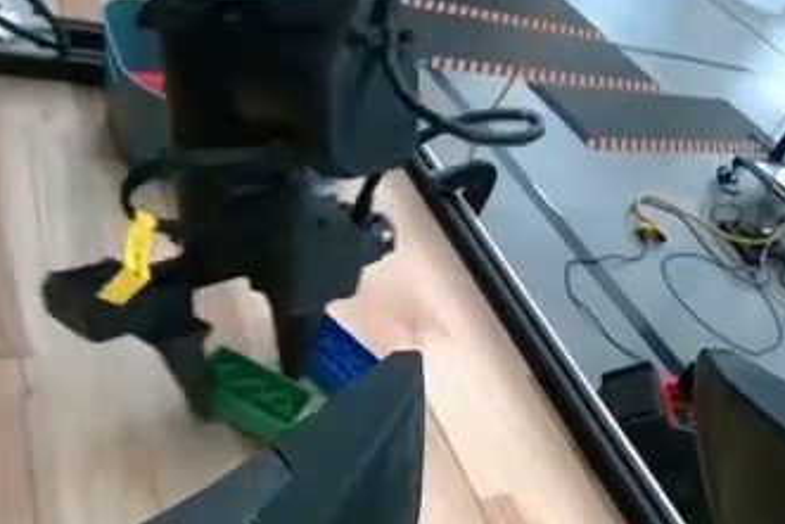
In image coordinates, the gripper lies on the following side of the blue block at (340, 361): right.
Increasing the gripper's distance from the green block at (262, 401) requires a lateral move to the right.
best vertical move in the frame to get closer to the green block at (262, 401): down
